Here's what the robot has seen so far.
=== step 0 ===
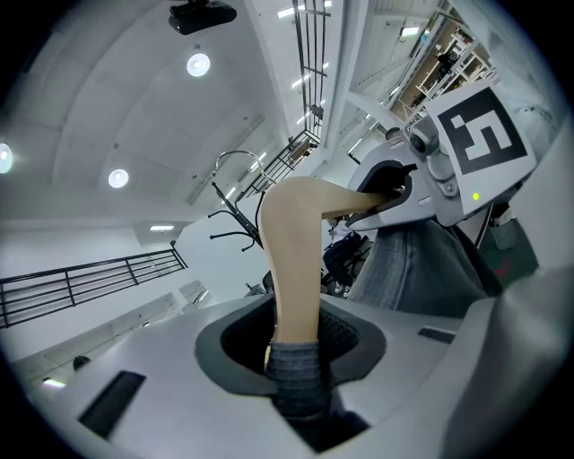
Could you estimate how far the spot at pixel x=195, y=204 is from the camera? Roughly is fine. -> The camera is separated from the spot at pixel x=195, y=204 by 18 ft.
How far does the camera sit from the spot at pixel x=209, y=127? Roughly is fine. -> The z-distance from the camera to the spot at pixel x=209, y=127 is 11 ft.
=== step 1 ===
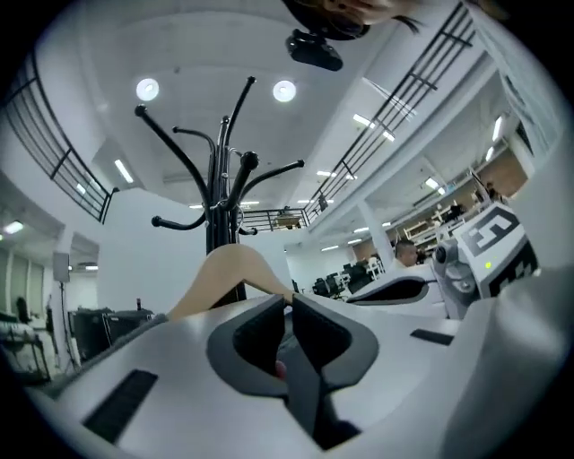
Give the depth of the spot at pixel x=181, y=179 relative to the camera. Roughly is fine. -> The camera is separated from the spot at pixel x=181, y=179 by 13 ft.
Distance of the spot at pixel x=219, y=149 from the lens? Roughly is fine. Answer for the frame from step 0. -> The camera is separated from the spot at pixel x=219, y=149 by 14 ft.
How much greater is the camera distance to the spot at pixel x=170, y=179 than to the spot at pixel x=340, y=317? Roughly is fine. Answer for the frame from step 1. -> How much farther the spot at pixel x=170, y=179 is than the spot at pixel x=340, y=317 from the camera: 13 ft.
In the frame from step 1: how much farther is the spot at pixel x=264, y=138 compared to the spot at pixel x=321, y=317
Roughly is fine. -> With the spot at pixel x=321, y=317 set to zero depth, the spot at pixel x=264, y=138 sits at 12 ft.
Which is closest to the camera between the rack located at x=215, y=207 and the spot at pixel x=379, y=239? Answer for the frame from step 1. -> Of the rack located at x=215, y=207 and the spot at pixel x=379, y=239, the camera is closer to the rack located at x=215, y=207.
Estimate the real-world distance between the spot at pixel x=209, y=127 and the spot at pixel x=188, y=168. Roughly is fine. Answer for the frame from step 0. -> distance from the spot at pixel x=209, y=127 to the spot at pixel x=188, y=168 is roughly 5 ft
